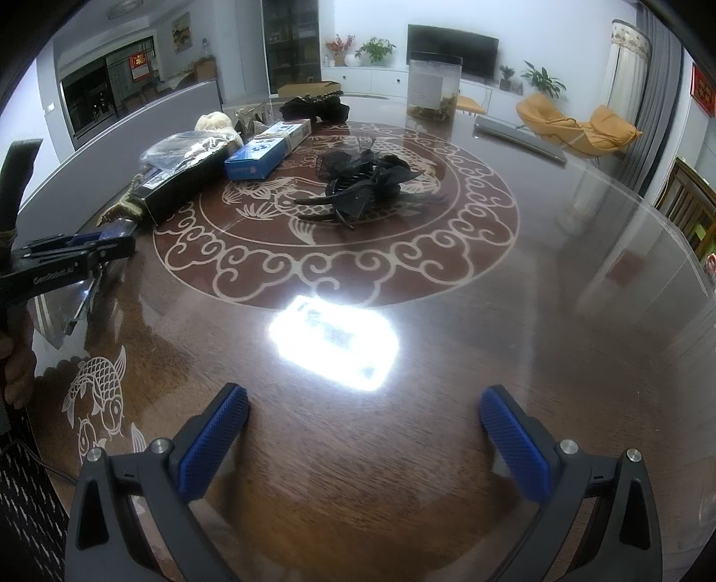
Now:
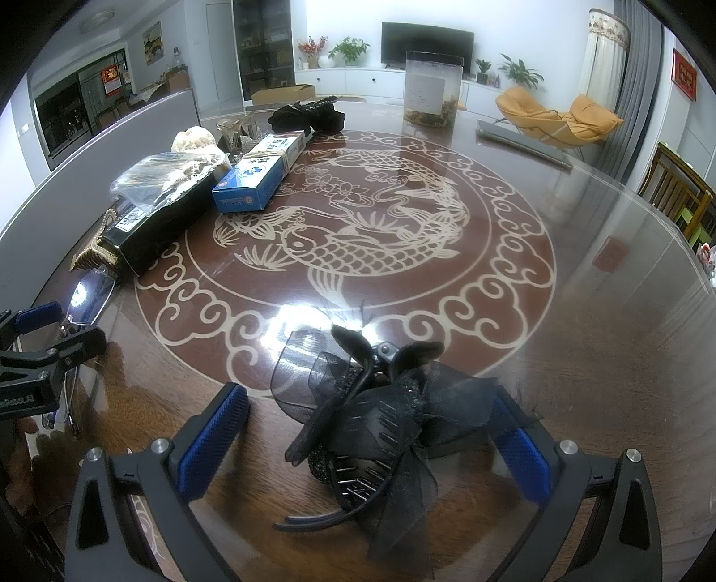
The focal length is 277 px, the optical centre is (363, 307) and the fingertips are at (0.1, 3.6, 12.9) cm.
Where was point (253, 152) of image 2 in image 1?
[263, 135]
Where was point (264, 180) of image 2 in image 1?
[267, 155]
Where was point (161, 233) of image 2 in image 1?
[180, 193]
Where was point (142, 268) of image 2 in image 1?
[161, 219]
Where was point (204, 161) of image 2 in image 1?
[220, 138]
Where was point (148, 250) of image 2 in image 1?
[168, 205]
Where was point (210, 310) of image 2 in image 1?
[210, 246]
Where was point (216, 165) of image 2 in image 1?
[229, 141]
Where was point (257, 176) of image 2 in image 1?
[261, 152]
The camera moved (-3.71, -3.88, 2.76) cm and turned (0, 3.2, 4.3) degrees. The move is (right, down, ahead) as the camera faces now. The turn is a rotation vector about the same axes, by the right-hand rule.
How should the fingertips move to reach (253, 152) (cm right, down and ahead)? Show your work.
Match in image 1: (263, 135)
Lens distortion: too large to triangulate
Depth by eye ≈ 22.0 cm
Right of the camera ≈ -10.5 cm
Down from the camera ≈ -14.8 cm
From the fingertips = (right, down, depth) − fingertips = (-10.5, -14.8, 22.0) − (0.1, 3.6, 12.9) = (-10.6, -18.4, 9.1) cm
Between the fingers? no
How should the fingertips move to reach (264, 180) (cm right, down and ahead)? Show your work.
Match in image 1: (267, 155)
Lens distortion: too large to triangulate
Depth by eye ≈ 19.3 cm
Right of the camera ≈ -7.9 cm
Down from the camera ≈ -10.0 cm
From the fingertips = (right, down, depth) − fingertips = (-7.9, -10.0, 19.3) − (0.1, 3.6, 12.9) = (-8.0, -13.6, 6.4) cm
Between the fingers? no
